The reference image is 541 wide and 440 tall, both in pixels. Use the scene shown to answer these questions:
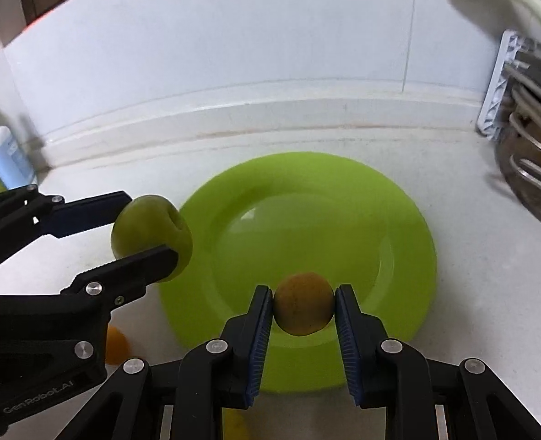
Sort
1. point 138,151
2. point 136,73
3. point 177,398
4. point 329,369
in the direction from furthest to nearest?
point 138,151
point 136,73
point 329,369
point 177,398

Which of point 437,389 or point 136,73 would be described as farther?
point 136,73

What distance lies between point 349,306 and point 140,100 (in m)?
0.37

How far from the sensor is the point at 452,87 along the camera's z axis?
289mm

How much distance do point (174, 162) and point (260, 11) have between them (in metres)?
0.21

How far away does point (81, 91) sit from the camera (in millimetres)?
309

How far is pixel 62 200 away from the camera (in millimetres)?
127

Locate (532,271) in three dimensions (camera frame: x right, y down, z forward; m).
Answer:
(0.244, 0.051, 0.177)

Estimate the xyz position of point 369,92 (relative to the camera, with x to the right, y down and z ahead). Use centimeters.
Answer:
(11.9, -15.9, 30.9)

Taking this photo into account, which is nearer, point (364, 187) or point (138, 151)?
point (364, 187)

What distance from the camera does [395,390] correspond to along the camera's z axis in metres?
0.06

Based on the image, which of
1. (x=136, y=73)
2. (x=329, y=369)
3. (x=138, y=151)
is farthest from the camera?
(x=138, y=151)

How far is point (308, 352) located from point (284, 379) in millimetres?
25

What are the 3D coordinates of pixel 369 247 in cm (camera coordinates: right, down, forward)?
(8.0, 2.2, 21.8)

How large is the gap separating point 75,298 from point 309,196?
214 mm

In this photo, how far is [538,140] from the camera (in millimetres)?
175

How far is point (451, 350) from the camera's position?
157 millimetres

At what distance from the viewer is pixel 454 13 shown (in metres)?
0.21

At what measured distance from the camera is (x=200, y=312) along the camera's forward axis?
192 mm

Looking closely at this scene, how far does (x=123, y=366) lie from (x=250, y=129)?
325 mm

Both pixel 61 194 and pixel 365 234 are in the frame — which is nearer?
pixel 365 234

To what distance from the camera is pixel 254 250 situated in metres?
0.23

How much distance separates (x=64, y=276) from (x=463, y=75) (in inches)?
21.31
